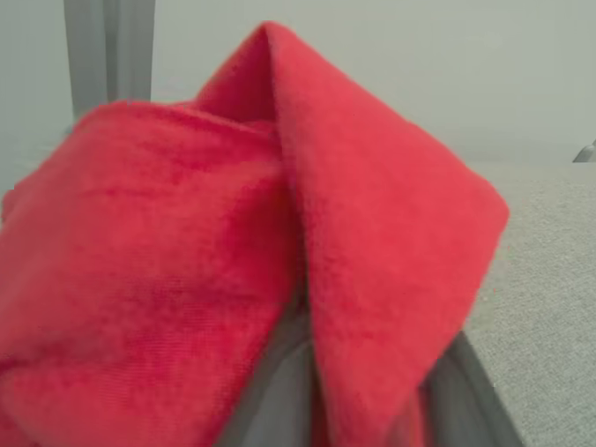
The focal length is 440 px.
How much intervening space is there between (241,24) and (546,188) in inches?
15.14

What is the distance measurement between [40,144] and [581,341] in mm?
575

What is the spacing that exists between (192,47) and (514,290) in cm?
44.5

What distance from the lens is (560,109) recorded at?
0.81 meters

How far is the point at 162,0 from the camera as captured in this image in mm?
490

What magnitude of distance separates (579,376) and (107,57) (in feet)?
1.75

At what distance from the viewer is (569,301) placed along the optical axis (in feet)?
0.88

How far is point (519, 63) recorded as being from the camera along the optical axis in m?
0.69

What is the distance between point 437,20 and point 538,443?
0.57 metres

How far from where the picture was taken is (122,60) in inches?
20.27

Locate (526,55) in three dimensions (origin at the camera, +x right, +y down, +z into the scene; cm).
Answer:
(37.8, -28.0, 69.1)

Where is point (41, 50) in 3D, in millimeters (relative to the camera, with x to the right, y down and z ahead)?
(-259, -175, 482)

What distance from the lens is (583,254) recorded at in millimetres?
318

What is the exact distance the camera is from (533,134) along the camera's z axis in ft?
2.72

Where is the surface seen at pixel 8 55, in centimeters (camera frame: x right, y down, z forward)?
(-28.8, -16.7, 47.6)

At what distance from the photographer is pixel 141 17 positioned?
495mm

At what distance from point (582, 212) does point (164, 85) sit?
47.8 centimetres

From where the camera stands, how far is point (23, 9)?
455 millimetres
